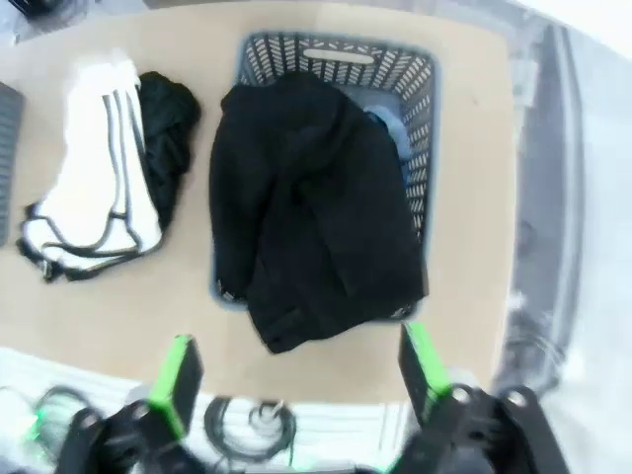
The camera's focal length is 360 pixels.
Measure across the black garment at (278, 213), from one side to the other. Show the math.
Physical span ≈ 18.3 cm
Edges: (212, 230), (402, 184)
Span in the image = √((402 − 212)² + (230 − 184)²) = 195 px
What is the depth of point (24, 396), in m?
0.615
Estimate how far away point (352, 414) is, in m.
0.643
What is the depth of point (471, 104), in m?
0.477
